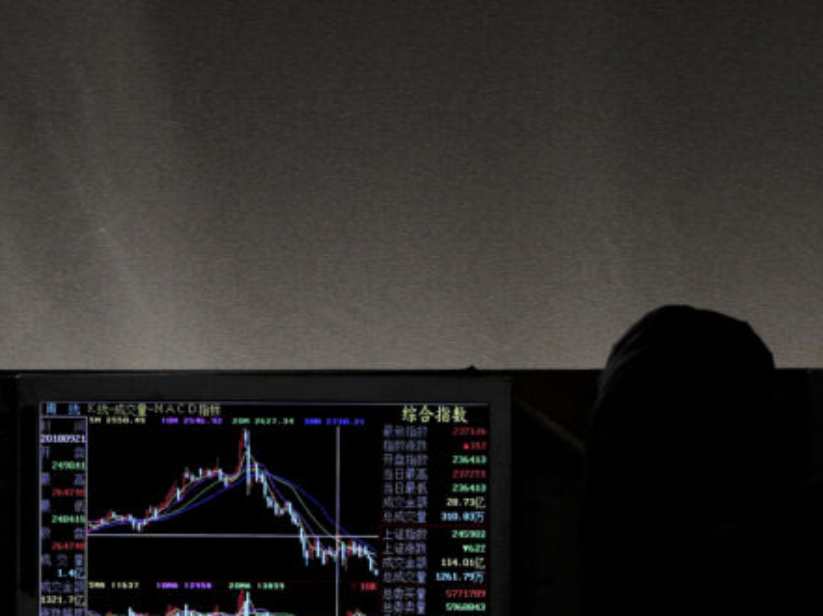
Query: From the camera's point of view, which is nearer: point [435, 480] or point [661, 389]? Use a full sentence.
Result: Measured from the camera, the closer of point [435, 480] and point [661, 389] is point [661, 389].
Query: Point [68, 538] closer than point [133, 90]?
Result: yes
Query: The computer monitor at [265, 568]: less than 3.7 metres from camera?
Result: yes
